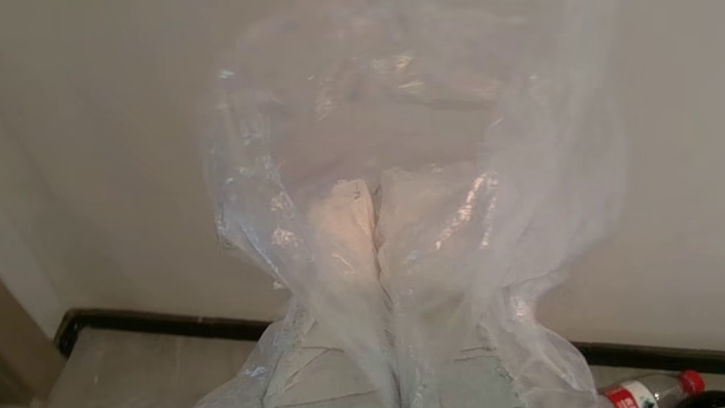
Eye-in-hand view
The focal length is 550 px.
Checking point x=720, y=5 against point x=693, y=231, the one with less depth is point x=720, y=5.
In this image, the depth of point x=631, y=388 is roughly 0.754 metres.
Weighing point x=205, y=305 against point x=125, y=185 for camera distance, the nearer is point x=125, y=185.
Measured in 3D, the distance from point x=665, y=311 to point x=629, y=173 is 0.278 metres.
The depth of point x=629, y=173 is 0.596 metres.
